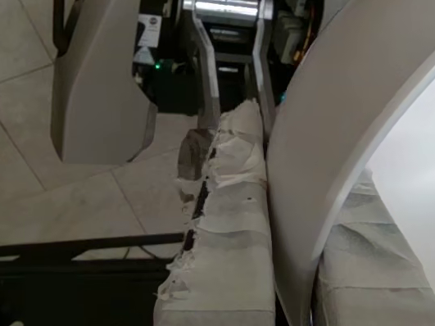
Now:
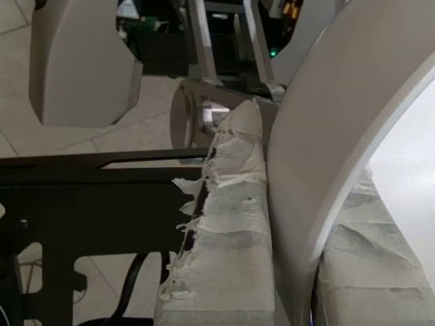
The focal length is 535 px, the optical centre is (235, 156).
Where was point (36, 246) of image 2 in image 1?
[18, 324]
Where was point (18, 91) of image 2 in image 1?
[43, 124]
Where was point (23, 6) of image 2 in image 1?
[48, 48]
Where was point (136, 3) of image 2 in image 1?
[152, 51]
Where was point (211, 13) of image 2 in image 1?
[220, 65]
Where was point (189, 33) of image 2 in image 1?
[199, 82]
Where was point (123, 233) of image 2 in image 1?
[96, 312]
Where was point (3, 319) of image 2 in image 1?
out of view
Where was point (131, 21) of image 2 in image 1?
[147, 67]
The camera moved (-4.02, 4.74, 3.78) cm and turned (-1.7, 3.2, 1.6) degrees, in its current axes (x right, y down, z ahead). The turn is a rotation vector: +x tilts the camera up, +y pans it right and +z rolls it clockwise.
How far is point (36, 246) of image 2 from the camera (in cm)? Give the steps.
Same point in image 1: (18, 324)
Lens distortion: small
Corrected for the turn = (18, 324) rotated by (1.7, -3.2, -1.6) degrees = (-11, 317)
Shift in y = 317 - 246 = 71 px
Pixels from centre = 317 - 156 = 161 px
Depth = (focal length * move down - pixels from centre * move ahead) / shift = (535 * 4.74 - 161 * 3.78) / 71 = (2535.9 - 608.58) / 71 = 1927.32 / 71 = 27.1 cm
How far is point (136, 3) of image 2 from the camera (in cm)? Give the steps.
Same point in image 1: (152, 51)
Lens distortion: small
Corrected for the turn = (152, 51) rotated by (1.7, -3.2, -1.6) degrees = (117, 36)
Shift in y = 36 - 3 = 33 px
Pixels from centre = 36 - 156 = -120 px
Depth = (focal length * move down - pixels from centre * move ahead) / shift = (535 * 4.74 - (-120) * 3.78) / 33 = (2535.9 - (-453.6)) / 33 = 2989.5 / 33 = 90.6 cm
